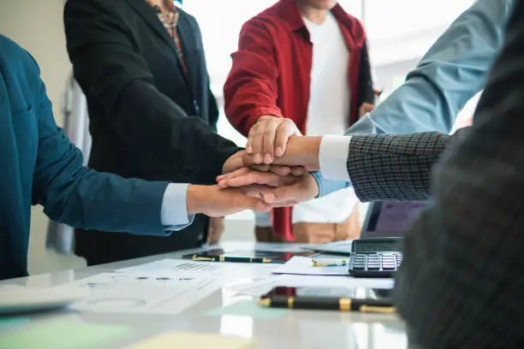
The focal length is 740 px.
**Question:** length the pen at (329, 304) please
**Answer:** 13.7 cm.

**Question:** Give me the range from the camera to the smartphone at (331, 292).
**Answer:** 78.8 cm.

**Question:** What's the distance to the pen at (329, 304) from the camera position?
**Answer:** 74.8 cm.

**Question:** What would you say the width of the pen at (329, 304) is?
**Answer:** 1.2 cm.

